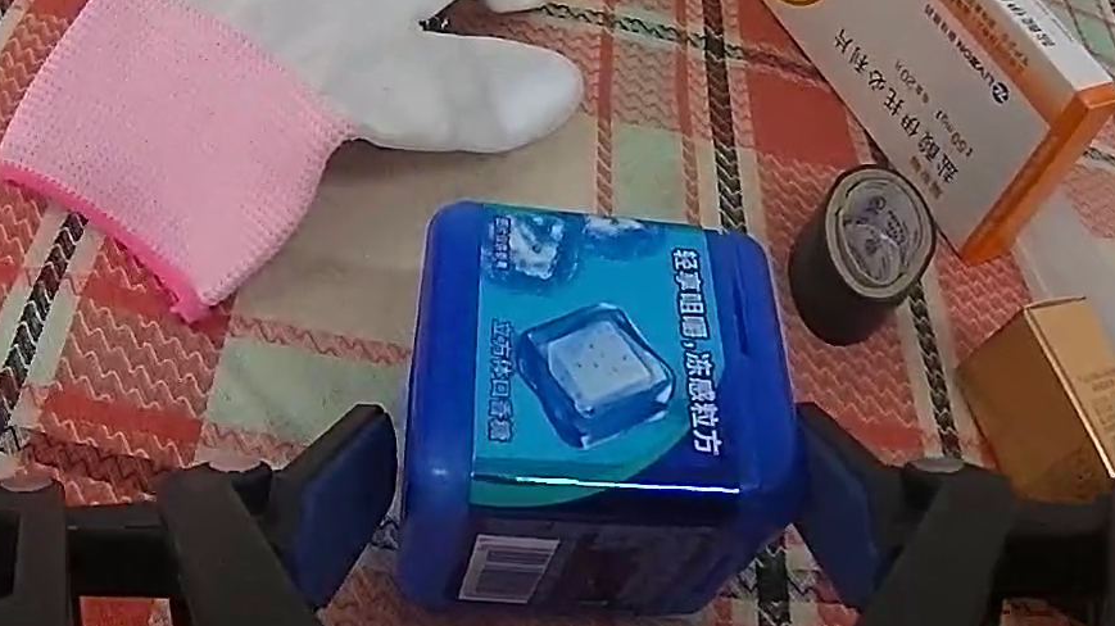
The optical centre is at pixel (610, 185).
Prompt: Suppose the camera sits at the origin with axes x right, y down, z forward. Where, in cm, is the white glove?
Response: [-7.1, -3.4, 19.3]

